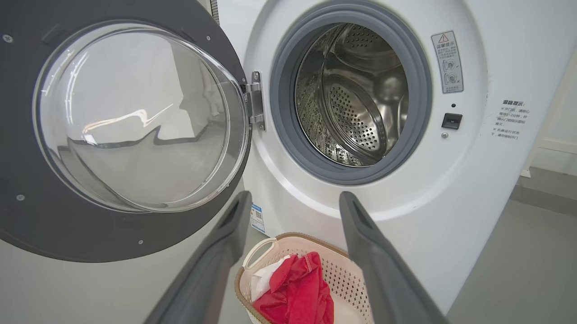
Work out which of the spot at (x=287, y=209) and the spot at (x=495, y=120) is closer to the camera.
the spot at (x=495, y=120)
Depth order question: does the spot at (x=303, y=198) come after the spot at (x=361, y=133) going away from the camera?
no
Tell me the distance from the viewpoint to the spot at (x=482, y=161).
about 11.3 inches
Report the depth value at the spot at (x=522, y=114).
about 9.7 inches
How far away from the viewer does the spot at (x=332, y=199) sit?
about 19.8 inches
